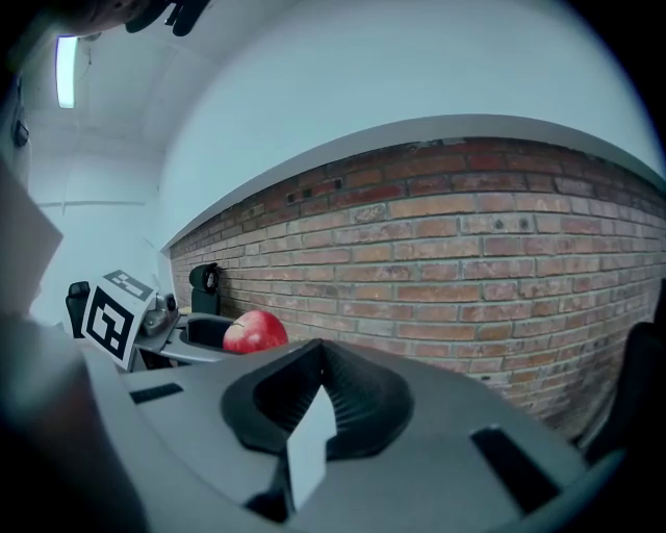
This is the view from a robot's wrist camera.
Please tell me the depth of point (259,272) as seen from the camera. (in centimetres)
Around 65.4 centimetres.
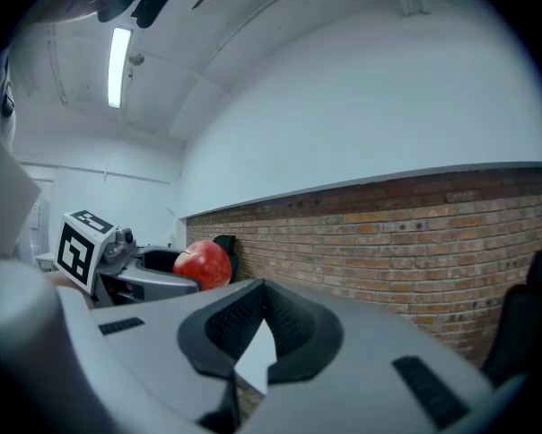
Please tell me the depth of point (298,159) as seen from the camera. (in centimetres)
Around 71.3 centimetres.
